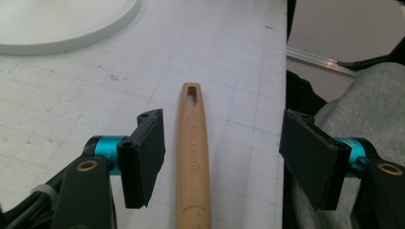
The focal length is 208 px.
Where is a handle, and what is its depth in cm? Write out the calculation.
Pixel: (192, 153)
Opposite edges: (177, 155), (207, 155)
Size in the image = 207 - 177 = 30 px
Actual size: about 2.2 cm
Depth = focal length * actual size / size in the image = 208 * 2.2 / 30 = 15.3 cm
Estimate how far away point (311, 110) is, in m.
0.323
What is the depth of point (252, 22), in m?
0.271
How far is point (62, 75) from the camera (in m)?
0.188
